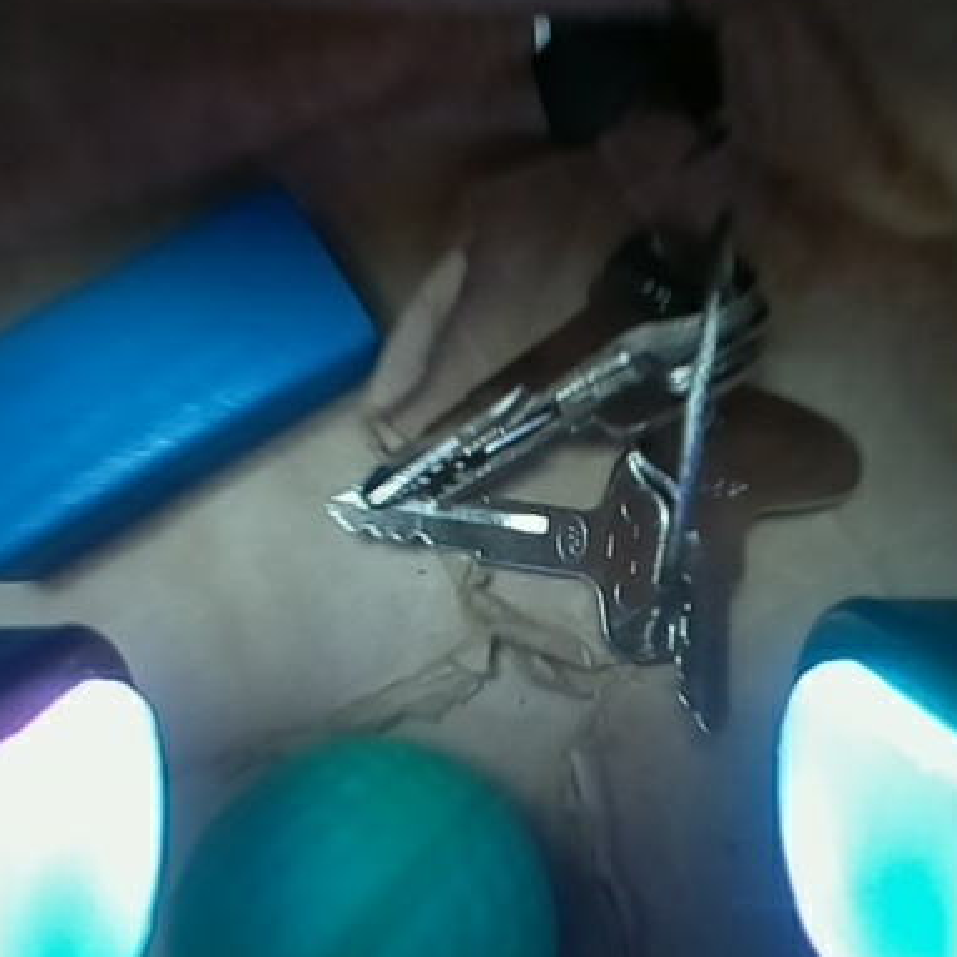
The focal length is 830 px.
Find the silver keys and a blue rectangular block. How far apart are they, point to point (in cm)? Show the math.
Silver keys: at (635, 537), depth ≈ 11.6 cm
Blue rectangular block: at (136, 412), depth ≈ 11.0 cm
Difference across the image ≈ 7.0 cm
Depth difference = 11.6 - 11.0 = 0.6 cm
Total distance = sqrt(difference across the image^2 + depth difference^2) = sqrt(7.0^2 + 0.6^2) = 7.0 cm
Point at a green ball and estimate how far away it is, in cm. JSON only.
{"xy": [362, 873], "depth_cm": 7.8}
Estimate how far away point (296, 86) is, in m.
0.13
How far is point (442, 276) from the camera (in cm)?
12.3
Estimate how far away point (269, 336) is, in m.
0.11
